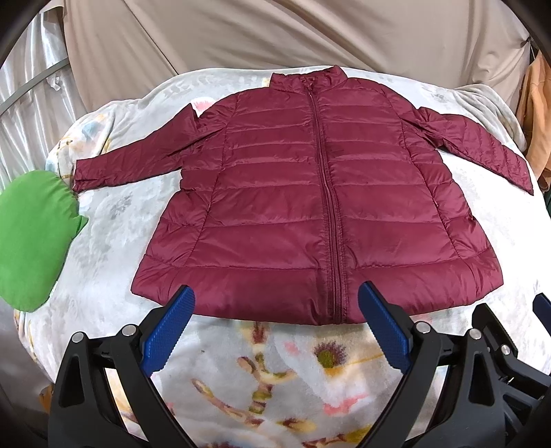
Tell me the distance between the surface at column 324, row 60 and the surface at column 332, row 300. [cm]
63.9
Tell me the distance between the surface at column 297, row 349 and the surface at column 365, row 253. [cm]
13.9
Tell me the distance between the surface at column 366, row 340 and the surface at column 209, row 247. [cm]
23.0
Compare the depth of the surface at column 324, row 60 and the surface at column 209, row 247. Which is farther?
surface at column 324, row 60
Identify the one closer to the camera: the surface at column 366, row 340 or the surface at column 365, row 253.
surface at column 366, row 340
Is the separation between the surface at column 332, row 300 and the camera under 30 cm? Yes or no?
Yes.
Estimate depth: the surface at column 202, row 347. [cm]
21.0
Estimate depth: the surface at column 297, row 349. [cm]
20.0
